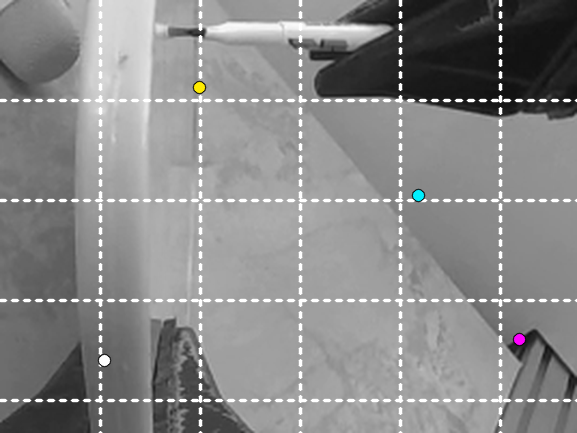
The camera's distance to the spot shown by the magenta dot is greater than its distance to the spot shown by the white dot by 63.5 cm.
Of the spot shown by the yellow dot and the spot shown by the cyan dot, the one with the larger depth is the spot shown by the cyan dot.
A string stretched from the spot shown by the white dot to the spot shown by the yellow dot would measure 51.3 cm.
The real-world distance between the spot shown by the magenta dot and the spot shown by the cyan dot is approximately 14.7 cm.
